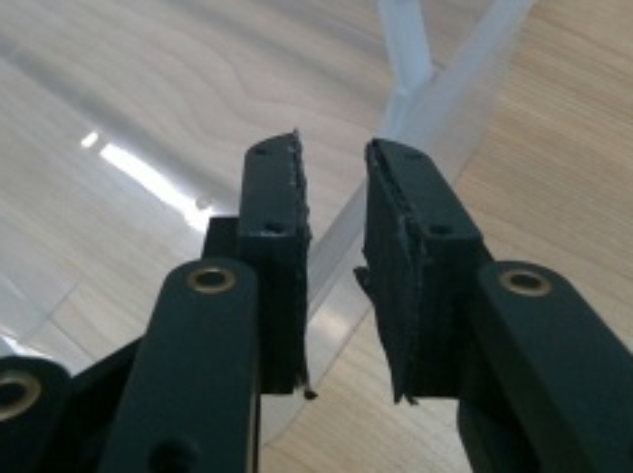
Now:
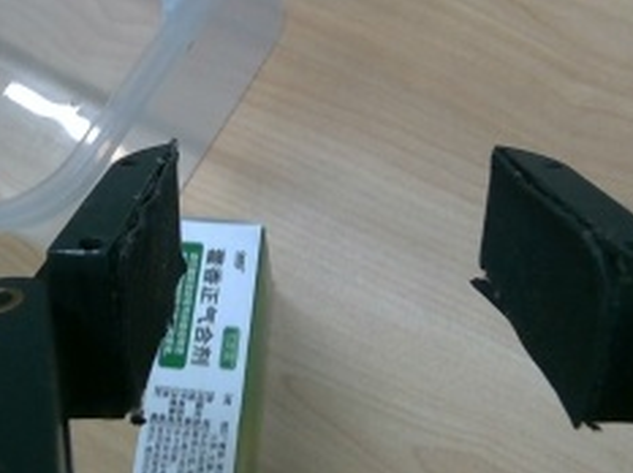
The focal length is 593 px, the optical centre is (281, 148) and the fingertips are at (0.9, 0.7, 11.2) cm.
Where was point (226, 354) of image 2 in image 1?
out of view
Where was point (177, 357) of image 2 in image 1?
out of view
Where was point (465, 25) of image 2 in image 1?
out of view
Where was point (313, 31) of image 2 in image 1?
[523, 136]
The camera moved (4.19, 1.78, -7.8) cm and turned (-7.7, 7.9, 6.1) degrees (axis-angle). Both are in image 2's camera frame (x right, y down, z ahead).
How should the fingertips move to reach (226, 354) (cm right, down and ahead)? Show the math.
Match in image 1: out of view, so can't triangulate
Depth ≈ 16.4 cm
Right of the camera = (x - centre x) · depth / focal length = (226 - 281) · 16.4 / 593 = -1.5 cm
Down from the camera = (y - centre y) · depth / focal length = (354 - 148) · 16.4 / 593 = 5.7 cm
Offset = (right, down, depth) - fingertips = (-1.5, 5.7, 16.4) - (0.9, 0.7, 11.2) = (-2.4, 5.0, 5.2) cm
Between the fingers? no
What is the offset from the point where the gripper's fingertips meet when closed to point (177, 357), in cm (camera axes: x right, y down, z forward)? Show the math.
Match in image 1: out of view, so can't triangulate
Depth ≈ 16.4 cm
Right of the camera = (x - centre x) · depth / focal length = (177 - 281) · 16.4 / 593 = -2.9 cm
Down from the camera = (y - centre y) · depth / focal length = (357 - 148) · 16.4 / 593 = 5.8 cm
Offset = (right, down, depth) - fingertips = (-2.9, 5.8, 16.4) - (0.9, 0.7, 11.2) = (-3.8, 5.1, 5.2) cm
Between the fingers? no
